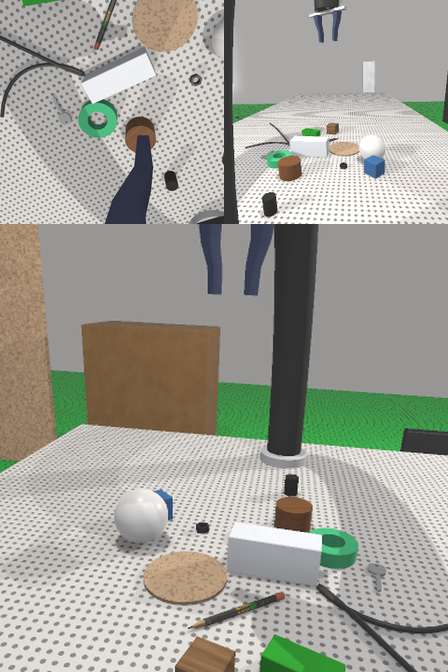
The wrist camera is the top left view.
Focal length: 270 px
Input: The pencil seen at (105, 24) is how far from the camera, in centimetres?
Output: 39.1 centimetres
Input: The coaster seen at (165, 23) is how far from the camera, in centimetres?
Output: 38.8 centimetres
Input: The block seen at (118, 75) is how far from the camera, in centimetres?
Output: 38.0 centimetres
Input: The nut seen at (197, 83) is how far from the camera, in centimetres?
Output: 41.8 centimetres
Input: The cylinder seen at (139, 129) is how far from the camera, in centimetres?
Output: 42.4 centimetres
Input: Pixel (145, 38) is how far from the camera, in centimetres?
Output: 39.8 centimetres
